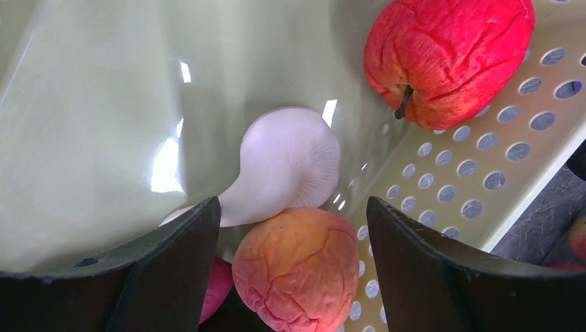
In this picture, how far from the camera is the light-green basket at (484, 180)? approx. 12.7cm
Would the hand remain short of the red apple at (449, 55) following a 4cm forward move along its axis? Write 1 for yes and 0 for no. 0
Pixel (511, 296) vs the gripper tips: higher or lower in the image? lower
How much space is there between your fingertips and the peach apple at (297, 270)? approx. 3.3cm
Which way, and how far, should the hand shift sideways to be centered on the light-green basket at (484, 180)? 8.2cm right
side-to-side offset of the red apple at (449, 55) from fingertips 5.7cm right
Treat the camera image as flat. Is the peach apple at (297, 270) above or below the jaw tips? below
